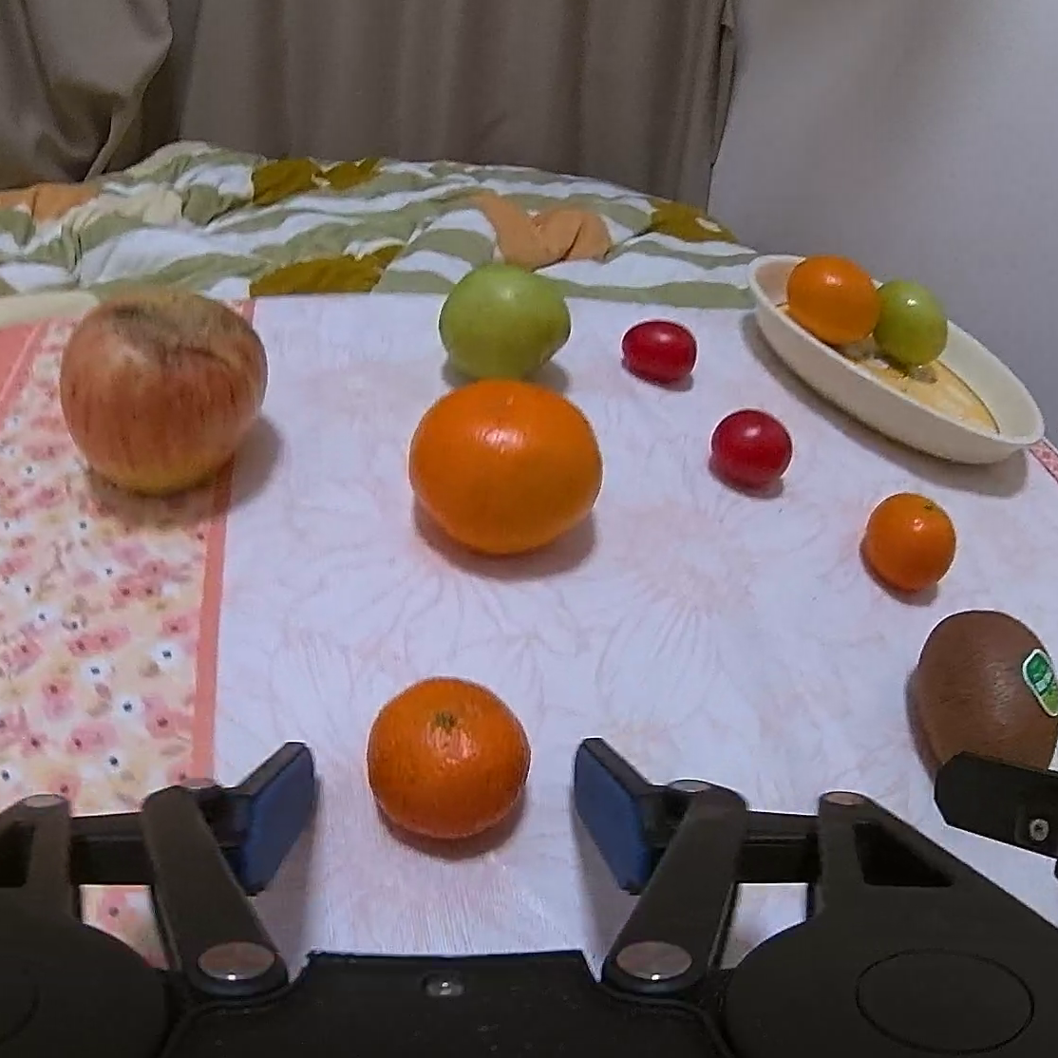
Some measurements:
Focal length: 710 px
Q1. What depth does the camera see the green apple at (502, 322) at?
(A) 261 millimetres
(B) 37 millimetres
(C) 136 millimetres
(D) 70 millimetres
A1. (A) 261 millimetres

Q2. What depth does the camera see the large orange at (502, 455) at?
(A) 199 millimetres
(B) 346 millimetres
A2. (A) 199 millimetres

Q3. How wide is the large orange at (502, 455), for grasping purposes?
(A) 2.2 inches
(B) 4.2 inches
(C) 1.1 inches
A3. (A) 2.2 inches

